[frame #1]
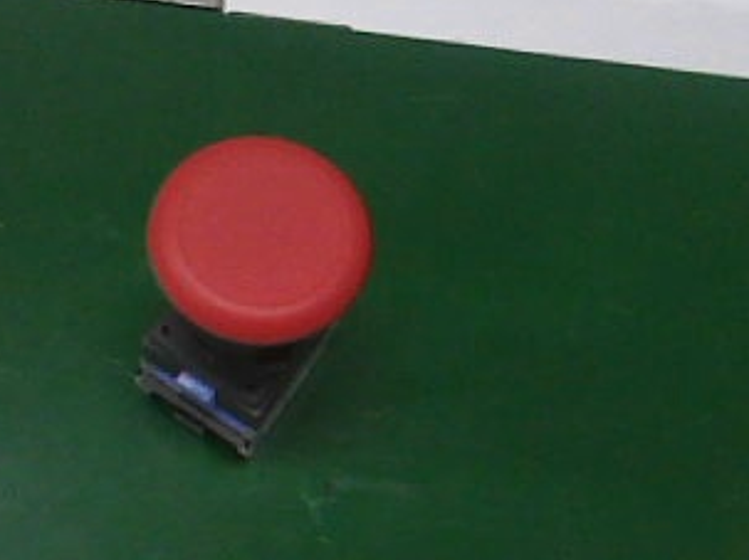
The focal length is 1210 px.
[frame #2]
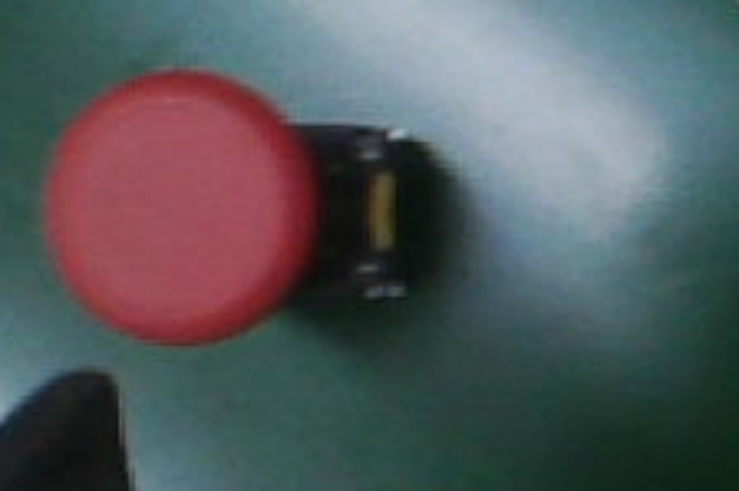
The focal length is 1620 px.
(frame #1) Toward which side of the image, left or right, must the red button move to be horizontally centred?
right
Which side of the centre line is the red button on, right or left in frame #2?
left
